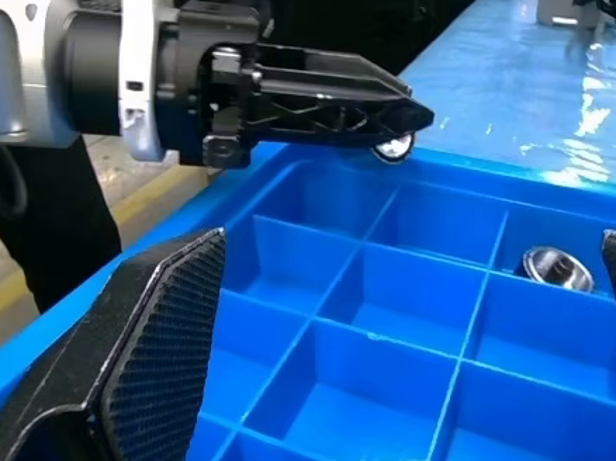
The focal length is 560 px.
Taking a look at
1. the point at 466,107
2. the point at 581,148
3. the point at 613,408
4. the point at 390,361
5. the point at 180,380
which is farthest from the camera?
the point at 466,107

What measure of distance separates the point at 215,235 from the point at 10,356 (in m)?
0.10

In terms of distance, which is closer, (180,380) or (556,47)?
(180,380)

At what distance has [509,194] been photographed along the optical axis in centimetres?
23.3

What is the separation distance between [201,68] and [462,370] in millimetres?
137

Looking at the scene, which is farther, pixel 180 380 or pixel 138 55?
pixel 138 55

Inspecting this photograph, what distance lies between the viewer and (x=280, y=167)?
26.2 cm

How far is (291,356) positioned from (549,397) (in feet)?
0.27

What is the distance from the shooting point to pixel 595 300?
19.2 centimetres

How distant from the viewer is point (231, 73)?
0.20 meters

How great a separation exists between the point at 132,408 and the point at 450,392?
12.4 cm

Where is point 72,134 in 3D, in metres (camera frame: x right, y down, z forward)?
(-0.093, -0.038, 0.223)

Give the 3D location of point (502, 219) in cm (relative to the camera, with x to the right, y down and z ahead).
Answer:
(8.6, -0.4, 23.8)

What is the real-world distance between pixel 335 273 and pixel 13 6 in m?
0.15

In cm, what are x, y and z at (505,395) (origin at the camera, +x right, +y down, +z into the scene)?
(6.2, 5.2, 17.1)

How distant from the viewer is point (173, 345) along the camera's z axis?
0.08 m

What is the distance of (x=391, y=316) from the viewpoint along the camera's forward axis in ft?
0.74

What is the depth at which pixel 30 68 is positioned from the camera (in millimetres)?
201

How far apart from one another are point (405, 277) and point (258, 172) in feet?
0.27

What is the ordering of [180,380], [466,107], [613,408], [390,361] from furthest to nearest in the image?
[466,107], [390,361], [613,408], [180,380]

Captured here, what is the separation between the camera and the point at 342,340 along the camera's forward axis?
0.628ft

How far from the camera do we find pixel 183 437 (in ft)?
0.27

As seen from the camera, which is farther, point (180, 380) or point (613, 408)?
point (613, 408)
